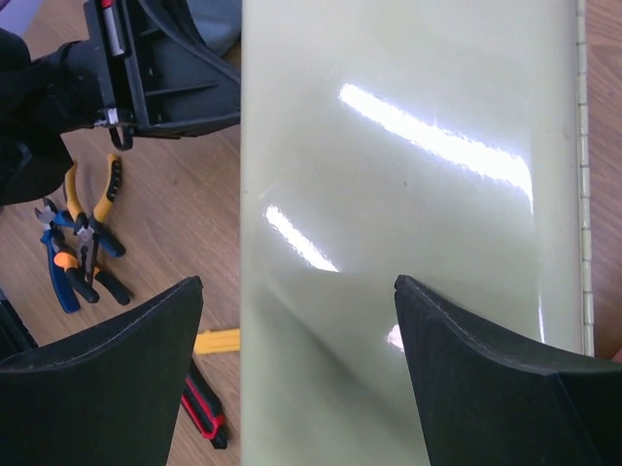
[request] Depth to pixel (x=42, y=279), please. Use mm.
[reply] 508 mm
[request] Depth to pixel (x=137, y=293), please. Use mm.
[reply] 448 mm
[request] Depth to pixel (x=52, y=123), please. Use mm.
[reply] 290 mm
[request] Depth to pixel (x=574, y=174), please. Use mm.
[reply] 137 mm
[request] Depth to pixel (x=257, y=301), please. Use mm.
[reply] 177 mm
[request] Depth to pixel (x=23, y=331), please. Use mm.
[reply] 514 mm
